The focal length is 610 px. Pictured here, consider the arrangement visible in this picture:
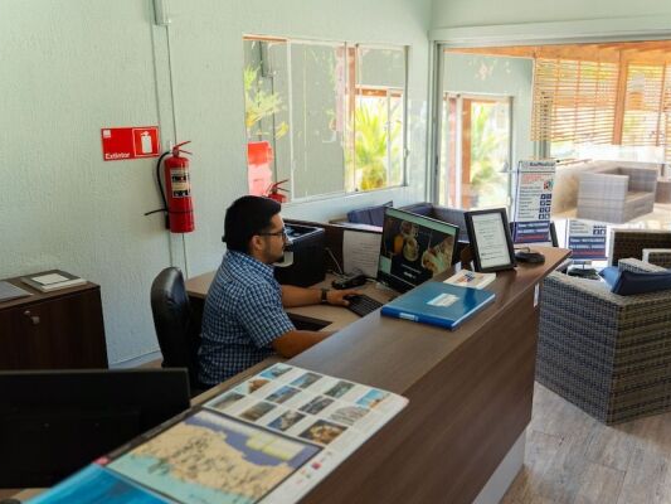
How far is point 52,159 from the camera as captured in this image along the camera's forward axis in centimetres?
349

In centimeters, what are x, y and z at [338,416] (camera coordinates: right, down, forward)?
(1, 35, 131)

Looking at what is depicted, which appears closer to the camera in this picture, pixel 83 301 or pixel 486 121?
pixel 83 301

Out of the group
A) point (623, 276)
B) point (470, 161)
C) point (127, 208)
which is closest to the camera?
point (623, 276)

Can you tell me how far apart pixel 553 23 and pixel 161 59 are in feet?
12.0

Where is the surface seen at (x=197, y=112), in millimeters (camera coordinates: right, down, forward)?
(-950, -955, 4187)

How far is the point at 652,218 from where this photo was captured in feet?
18.1

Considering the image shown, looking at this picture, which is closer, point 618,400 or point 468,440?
point 468,440

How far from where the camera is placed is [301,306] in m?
2.83

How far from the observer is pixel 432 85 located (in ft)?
21.4

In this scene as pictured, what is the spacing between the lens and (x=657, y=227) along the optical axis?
5514 millimetres

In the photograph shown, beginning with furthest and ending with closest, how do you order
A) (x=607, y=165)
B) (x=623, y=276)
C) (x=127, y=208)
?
(x=607, y=165)
(x=127, y=208)
(x=623, y=276)

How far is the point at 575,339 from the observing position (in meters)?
3.42

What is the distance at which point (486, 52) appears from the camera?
20.6ft

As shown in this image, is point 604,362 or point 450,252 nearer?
point 450,252

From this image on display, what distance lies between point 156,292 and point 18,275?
1.57 metres

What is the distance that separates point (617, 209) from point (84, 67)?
184 inches

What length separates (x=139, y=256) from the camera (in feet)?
13.1

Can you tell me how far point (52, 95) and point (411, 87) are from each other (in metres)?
3.77

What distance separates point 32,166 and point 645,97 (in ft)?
16.2

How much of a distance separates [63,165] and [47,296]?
0.87 m

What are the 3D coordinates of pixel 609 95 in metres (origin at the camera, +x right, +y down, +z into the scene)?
(2.53, -1.45, 5.59)

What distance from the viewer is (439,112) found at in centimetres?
662
